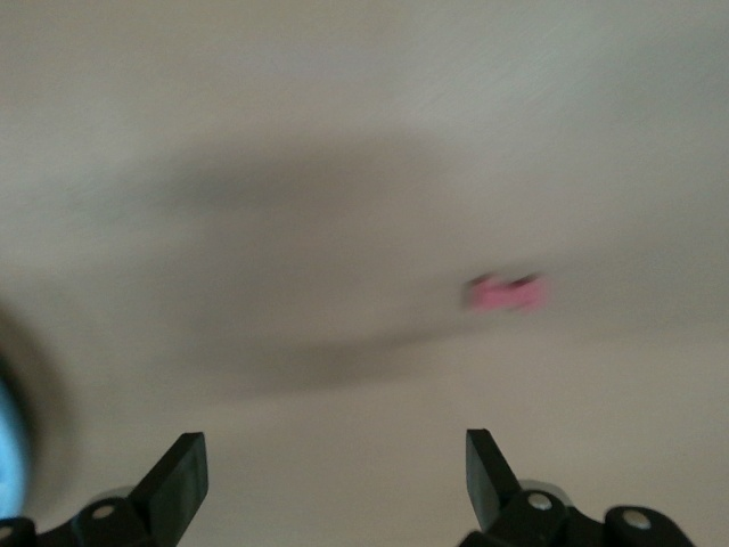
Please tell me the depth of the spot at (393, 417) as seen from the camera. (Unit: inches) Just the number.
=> 9.9
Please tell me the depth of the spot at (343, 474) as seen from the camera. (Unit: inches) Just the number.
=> 10.5
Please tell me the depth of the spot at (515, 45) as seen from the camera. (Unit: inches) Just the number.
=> 7.5
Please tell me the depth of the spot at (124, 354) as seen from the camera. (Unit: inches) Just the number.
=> 9.6
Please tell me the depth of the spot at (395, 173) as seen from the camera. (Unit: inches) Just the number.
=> 8.3
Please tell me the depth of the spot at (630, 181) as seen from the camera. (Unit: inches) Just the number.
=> 8.1
